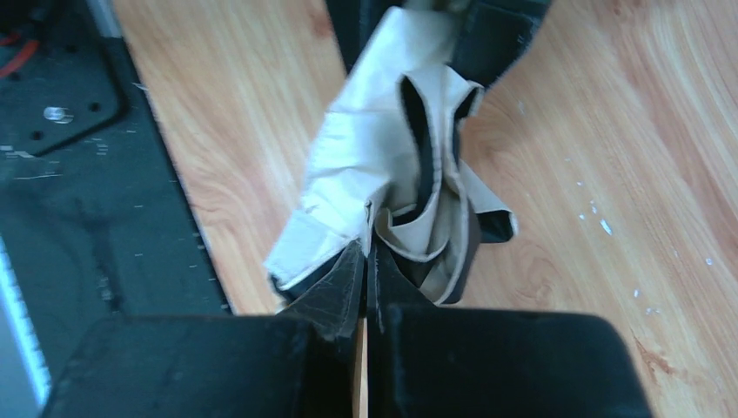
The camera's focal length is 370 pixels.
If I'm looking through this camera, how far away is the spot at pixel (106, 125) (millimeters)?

It's about 228 millimeters away.

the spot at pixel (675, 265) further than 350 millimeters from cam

no

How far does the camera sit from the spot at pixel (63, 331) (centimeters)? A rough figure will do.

I'd estimate 22 centimeters.

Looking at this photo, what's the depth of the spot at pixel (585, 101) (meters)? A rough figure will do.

It's roughly 0.20 meters from the lens.

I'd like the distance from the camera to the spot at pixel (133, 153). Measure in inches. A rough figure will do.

Depth: 9 inches.

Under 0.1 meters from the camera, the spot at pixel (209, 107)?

no

